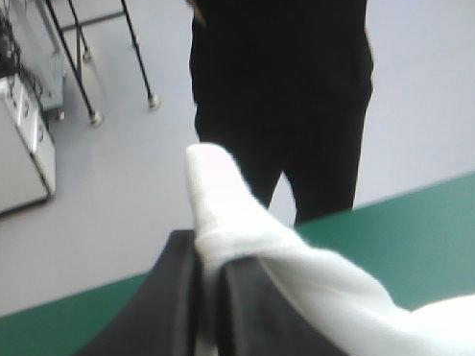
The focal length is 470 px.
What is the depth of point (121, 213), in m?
2.188
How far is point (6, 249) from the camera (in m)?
2.193
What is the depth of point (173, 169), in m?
2.355
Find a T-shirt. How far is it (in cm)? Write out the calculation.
Position in the image: (281, 51)
Opposite edges: (193, 27), (364, 27)
Span in pixels = 364 - 193 = 171 px
Actual span ≈ 29.2 cm
Distance from the camera = focal length × actual span / span in pixels = 470 × 29.2 / 171 = 80.3 cm
